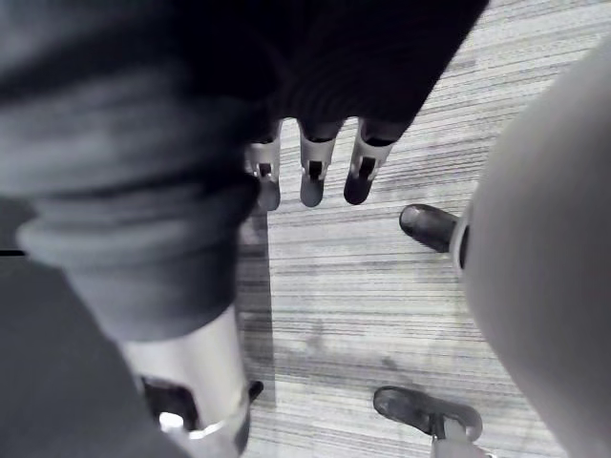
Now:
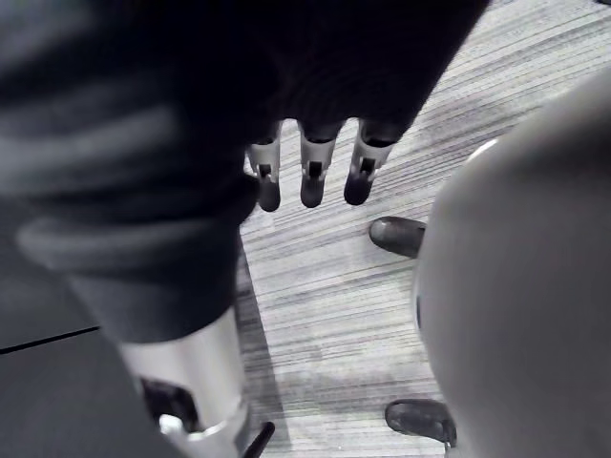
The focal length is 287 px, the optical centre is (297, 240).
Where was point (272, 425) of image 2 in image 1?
[261, 384]
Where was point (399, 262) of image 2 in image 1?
[421, 254]
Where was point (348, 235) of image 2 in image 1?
[377, 215]
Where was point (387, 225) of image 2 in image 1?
[419, 214]
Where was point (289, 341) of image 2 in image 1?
[294, 309]
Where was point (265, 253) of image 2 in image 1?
[287, 218]
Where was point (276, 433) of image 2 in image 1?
[263, 393]
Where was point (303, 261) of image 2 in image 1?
[323, 234]
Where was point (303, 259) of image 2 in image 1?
[324, 231]
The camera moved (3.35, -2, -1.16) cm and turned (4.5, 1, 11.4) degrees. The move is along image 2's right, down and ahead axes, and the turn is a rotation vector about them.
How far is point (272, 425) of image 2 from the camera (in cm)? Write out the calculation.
Same point in image 1: (261, 384)
Lens distortion: small
Without the rotation = (261, 384) rotated by (-4.5, -1, -11.4) degrees = (287, 419)
Shift in x = 287 - 272 = 15 px
Pixels from centre = 287 - 297 = -10 px
Depth = (focal length * move right - pixels from centre * move ahead) / shift = (287 * 3.35 - (-10) * (-1.16)) / 15 = (961.45 - 11.6) / 15 = 949.85 / 15 = 63.3 cm
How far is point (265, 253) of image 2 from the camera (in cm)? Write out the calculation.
Same point in image 1: (287, 218)
Lens distortion: small
Without the rotation = (287, 218) rotated by (-4.5, -1, -11.4) degrees = (280, 243)
Shift in x = 280 - 265 = 15 px
Pixels from centre = 280 - 297 = -17 px
Depth = (focal length * move right - pixels from centre * move ahead) / shift = (287 * 3.35 - (-17) * (-1.16)) / 15 = (961.45 - 19.72) / 15 = 941.73 / 15 = 62.8 cm
